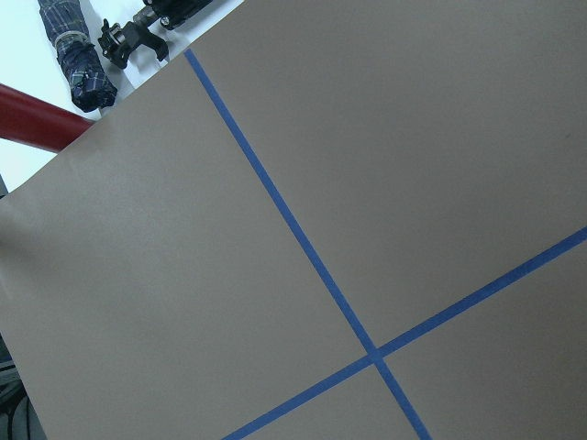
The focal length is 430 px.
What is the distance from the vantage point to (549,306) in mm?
380

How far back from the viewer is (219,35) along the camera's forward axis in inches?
19.18

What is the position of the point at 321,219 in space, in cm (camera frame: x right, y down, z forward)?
(2.8, -0.3, 44.1)

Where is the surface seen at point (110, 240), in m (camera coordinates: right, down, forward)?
(-0.219, 0.022, 0.509)

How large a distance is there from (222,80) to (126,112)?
0.423 feet

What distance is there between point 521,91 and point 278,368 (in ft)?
1.180

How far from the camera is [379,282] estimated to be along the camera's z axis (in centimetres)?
42.1

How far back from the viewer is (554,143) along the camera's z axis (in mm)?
387

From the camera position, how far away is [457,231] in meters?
0.405

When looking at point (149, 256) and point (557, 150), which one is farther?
point (149, 256)

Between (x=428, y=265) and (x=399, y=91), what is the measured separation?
6.91 inches

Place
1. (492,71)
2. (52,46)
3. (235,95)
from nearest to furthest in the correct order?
(492,71), (235,95), (52,46)

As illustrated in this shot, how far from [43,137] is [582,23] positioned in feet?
2.023

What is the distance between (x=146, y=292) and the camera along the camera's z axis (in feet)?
1.613

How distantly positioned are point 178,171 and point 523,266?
370 mm

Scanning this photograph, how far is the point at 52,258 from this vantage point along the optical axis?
530 mm

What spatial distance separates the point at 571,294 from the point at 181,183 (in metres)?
0.406

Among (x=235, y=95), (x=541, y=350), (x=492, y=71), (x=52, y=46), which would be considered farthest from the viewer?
(x=52, y=46)

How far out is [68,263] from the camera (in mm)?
524

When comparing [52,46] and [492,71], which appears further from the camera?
[52,46]

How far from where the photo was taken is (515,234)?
391 millimetres

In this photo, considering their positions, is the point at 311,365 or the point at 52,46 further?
the point at 52,46

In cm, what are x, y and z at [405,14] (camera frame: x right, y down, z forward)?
(11.3, -21.1, 43.1)
